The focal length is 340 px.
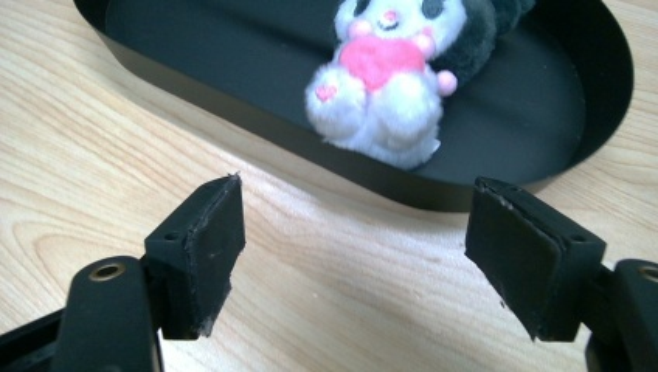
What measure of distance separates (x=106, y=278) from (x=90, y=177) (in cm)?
13.0

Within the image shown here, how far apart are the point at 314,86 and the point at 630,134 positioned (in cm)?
16.3

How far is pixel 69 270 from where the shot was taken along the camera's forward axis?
145 mm

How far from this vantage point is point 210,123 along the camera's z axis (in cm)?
17.6

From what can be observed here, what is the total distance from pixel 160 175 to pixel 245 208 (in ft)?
0.15

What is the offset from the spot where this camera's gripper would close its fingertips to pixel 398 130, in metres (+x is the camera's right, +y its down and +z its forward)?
(0.016, -0.026, 0.006)

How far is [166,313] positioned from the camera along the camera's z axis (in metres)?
0.07

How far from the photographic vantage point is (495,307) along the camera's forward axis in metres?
0.14

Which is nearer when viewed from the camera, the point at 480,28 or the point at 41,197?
the point at 480,28

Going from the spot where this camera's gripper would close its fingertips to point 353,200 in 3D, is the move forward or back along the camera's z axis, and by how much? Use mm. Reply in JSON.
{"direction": "forward", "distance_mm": 44}

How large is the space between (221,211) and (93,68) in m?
0.17

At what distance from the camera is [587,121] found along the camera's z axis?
0.544 ft

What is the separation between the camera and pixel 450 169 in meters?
0.16

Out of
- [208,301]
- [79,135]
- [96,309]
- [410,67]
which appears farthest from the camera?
[79,135]

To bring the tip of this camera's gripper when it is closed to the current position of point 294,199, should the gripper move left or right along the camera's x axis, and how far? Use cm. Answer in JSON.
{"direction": "left", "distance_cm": 2.5}

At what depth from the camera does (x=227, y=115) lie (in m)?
0.17

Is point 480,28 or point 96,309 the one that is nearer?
point 96,309

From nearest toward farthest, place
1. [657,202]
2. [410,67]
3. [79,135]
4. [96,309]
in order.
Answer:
1. [96,309]
2. [410,67]
3. [657,202]
4. [79,135]

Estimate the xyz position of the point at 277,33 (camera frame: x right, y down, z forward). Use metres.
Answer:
(-0.030, -0.089, 0.197)

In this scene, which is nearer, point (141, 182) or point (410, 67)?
point (410, 67)

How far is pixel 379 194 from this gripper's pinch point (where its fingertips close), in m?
0.05

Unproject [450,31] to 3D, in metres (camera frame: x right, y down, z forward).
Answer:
(0.049, -0.061, 0.133)

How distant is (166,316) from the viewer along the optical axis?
69 mm

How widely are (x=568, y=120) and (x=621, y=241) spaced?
0.205 ft

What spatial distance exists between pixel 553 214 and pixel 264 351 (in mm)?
110

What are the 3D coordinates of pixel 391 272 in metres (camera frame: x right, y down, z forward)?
(0.027, 0.036, 0.142)

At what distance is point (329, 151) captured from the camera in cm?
14.3
